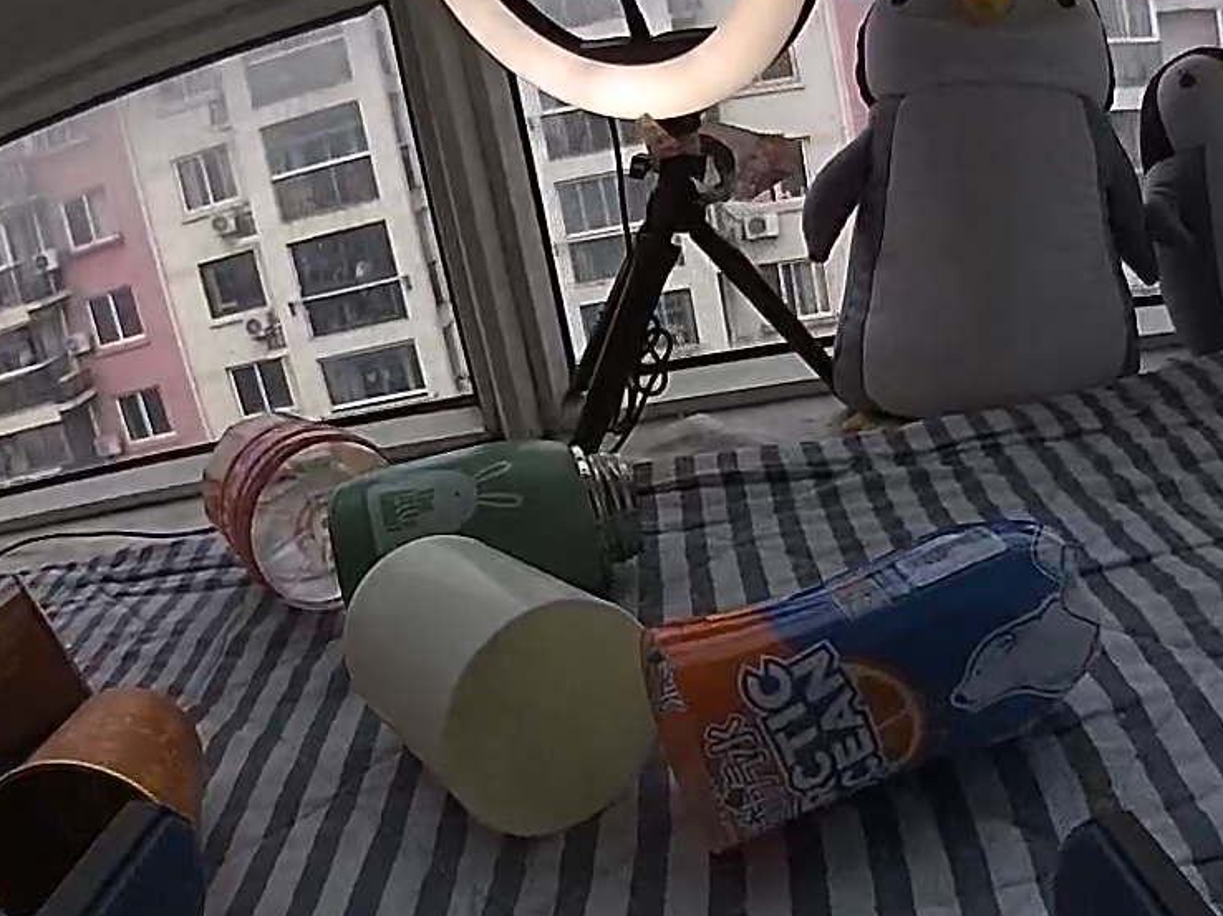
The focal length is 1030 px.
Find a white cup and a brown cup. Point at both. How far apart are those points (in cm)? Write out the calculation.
White cup: pixel (504, 673), depth: about 28.1 cm
Brown cup: pixel (126, 747), depth: about 28.2 cm
Offset across the image: about 12.2 cm
Depth offset = 28.2 - 28.1 = 0.1 cm
Straight-line distance = sqrt(offset across the image^2 + depth offset^2) = sqrt(12.2^2 + 0.1^2) = 12.2 cm
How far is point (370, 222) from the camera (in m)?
0.695
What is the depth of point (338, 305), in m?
0.723
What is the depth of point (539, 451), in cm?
42.7
